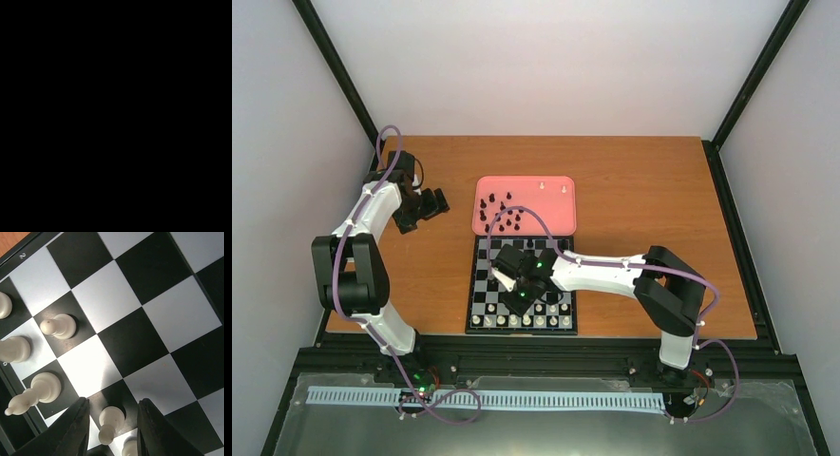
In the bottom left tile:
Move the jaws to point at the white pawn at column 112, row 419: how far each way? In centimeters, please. left by 0.2 cm and down by 1.6 cm
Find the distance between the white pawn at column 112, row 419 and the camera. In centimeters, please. about 10.8 cm
